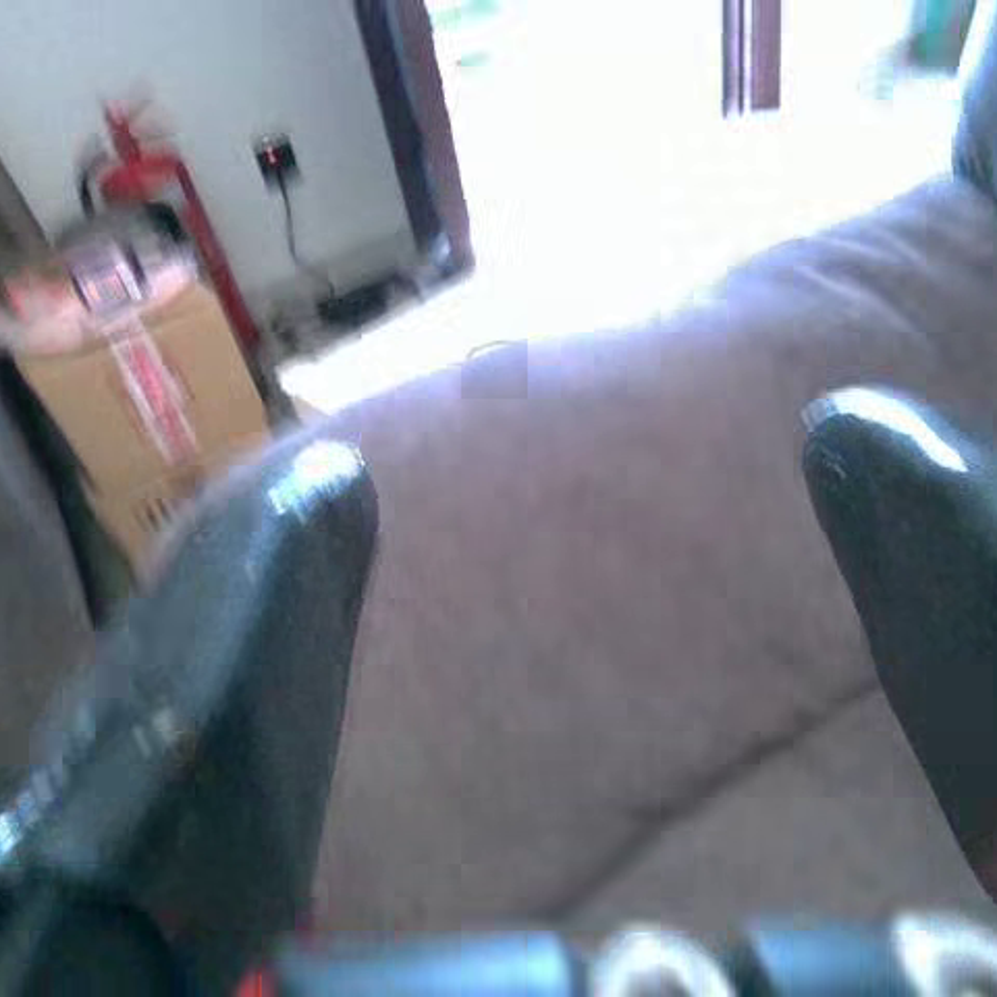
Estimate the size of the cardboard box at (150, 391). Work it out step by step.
Real span ≈ 22.4 cm
Edge pixels: (60, 429), (240, 354)
Apparent span = √((240 - 60)² + (429 - 354)²) = 195 px
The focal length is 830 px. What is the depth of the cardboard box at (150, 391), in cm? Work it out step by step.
Depth = focal length × real span / apparent span = 830 × 22.4 / 195 = 95.3 cm
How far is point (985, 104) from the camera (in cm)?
55.1
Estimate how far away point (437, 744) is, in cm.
34.7
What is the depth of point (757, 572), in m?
0.398
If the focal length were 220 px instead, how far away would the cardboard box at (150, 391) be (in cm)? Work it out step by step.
Depth = focal length × real span / apparent span = 220 × 22.4 / 195 = 25.3 cm
